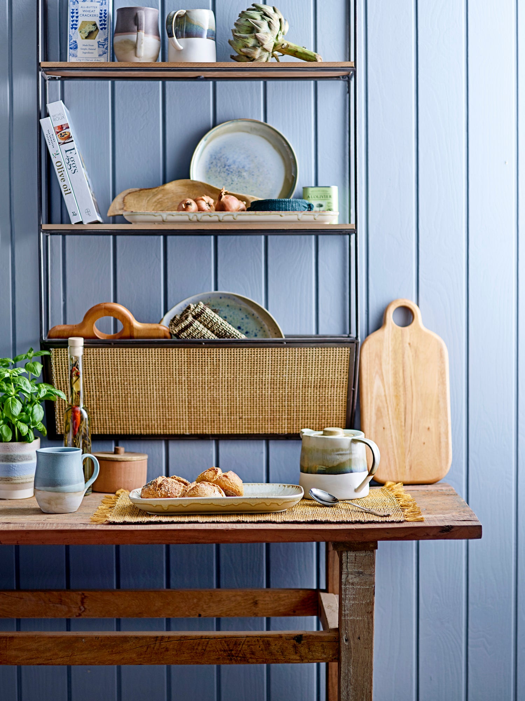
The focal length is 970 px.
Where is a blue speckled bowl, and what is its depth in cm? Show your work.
Pixel: (234, 314)
Edges: (175, 304), (279, 327)
Size in the image = sqrt((279 - 175)^2 + (327 - 304)^2) = 107 px
True size: about 17.3 cm
Depth = focal length * true size / size in the image = 970 * 17.3 / 107 = 156.8 cm
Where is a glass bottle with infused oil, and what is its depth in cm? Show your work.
Pixel: (77, 408)
Edges: (72, 336), (87, 493)
Size in the image = sqrt((87 - 72)^2 + (493 - 336)^2) = 158 px
True size: about 24.2 cm
Depth = focal length * true size / size in the image = 970 * 24.2 / 158 = 148.6 cm
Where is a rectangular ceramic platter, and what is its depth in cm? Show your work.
Pixel: (231, 216)
Edges: (124, 216), (338, 216)
Size in the image = 338 - 124 = 214 px
True size: about 32.9 cm
Depth = focal length * true size / size in the image = 970 * 32.9 / 214 = 149.1 cm
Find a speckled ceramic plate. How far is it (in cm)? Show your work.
Pixel: (226, 504)
Edges: (135, 504), (301, 496)
Size in the image = sqrt((301 - 135)^2 + (504 - 496)^2) = 166 px
True size: about 23.3 cm
Depth = focal length * true size / size in the image = 970 * 23.3 / 166 = 136.2 cm
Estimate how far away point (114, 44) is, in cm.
150.8
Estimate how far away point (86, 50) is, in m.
1.523
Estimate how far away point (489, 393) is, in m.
1.617
